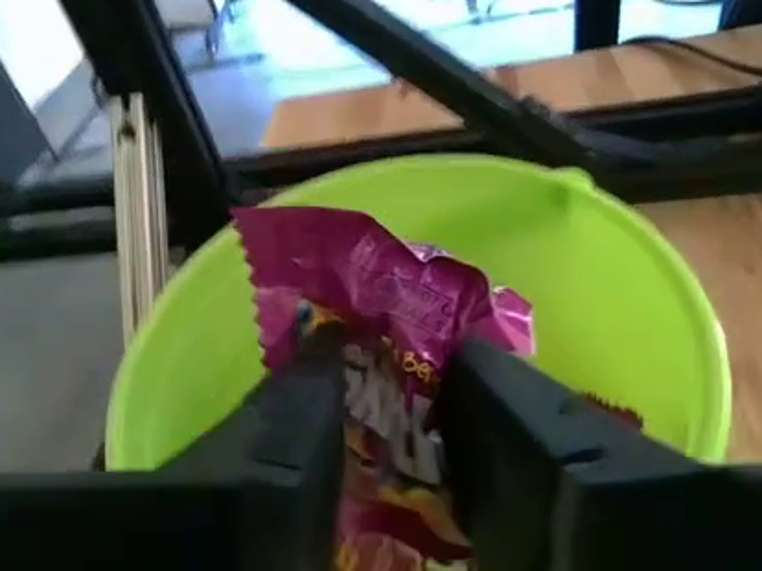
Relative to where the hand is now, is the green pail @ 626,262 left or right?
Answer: right
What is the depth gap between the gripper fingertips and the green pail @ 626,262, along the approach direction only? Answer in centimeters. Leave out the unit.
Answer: 6
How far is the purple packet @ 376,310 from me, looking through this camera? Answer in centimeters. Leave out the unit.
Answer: 10
